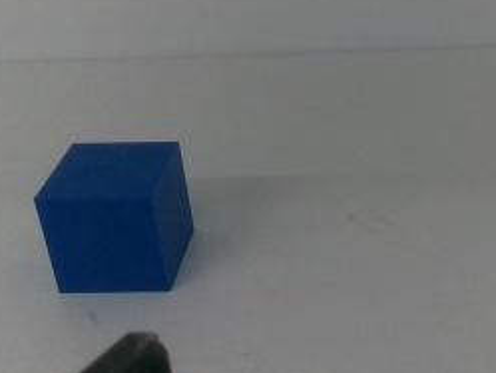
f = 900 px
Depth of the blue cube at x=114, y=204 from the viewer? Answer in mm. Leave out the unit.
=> 388
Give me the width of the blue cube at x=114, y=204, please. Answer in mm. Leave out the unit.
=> 69
